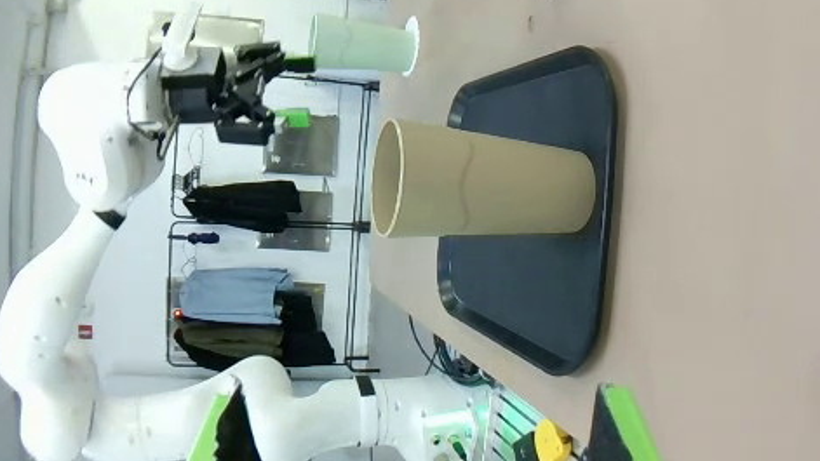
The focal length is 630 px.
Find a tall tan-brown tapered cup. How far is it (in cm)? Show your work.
Position in the image: (446, 180)
Edge pixels: (483, 134), (483, 233)
Apparent span = 233 - 134 = 99 px
Actual span ≈ 7.2 cm
Distance = focal length × actual span / apparent span = 630 × 7.2 / 99 = 45.8 cm
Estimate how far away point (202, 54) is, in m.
0.665
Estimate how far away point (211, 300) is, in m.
3.797
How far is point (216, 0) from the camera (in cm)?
400.0
